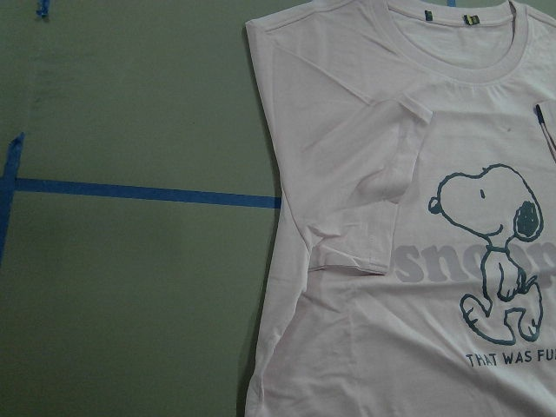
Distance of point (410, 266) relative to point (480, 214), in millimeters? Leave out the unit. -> 93
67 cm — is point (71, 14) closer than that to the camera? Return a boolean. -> true
